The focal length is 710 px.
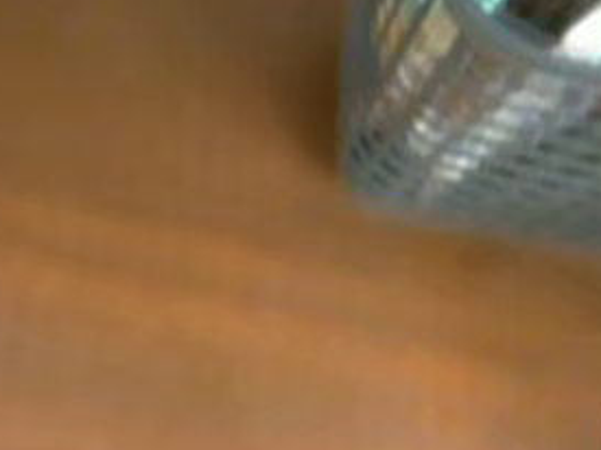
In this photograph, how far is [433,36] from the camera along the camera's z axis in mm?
405

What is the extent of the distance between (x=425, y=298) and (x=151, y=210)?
230mm

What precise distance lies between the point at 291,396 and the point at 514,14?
42.5 centimetres

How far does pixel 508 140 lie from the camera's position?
0.46 metres

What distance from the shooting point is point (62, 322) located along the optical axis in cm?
49.4

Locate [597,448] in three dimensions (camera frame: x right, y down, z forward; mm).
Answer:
(233, 175, 583)

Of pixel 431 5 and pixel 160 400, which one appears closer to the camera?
pixel 431 5

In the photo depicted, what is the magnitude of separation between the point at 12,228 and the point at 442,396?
1.135 ft

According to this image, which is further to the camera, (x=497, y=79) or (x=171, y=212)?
(x=171, y=212)

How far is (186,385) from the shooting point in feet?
1.66

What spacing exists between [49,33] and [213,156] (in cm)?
17.4

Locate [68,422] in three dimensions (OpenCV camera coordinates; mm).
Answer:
(-153, 130, 471)

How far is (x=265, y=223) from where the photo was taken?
1.871 ft

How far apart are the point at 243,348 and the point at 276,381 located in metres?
0.03

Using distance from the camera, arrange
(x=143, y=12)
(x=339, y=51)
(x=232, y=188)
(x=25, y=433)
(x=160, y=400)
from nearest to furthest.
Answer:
(x=25, y=433), (x=160, y=400), (x=232, y=188), (x=143, y=12), (x=339, y=51)

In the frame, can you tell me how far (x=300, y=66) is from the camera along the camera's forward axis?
64.1 cm

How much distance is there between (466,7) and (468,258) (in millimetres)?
309

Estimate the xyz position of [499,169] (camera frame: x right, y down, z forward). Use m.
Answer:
(0.137, -0.039, 0.498)

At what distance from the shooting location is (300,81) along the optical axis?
0.64m

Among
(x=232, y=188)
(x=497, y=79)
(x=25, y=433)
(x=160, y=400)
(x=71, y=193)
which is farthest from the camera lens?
(x=232, y=188)

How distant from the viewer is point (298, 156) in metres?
0.60

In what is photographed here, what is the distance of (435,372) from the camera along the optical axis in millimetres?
566

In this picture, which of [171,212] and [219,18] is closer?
[171,212]
